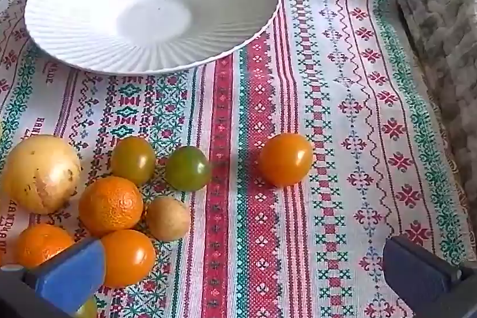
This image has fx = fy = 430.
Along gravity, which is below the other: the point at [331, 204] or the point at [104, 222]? point at [331, 204]
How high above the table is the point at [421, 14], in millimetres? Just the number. 19
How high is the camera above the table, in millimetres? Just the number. 231
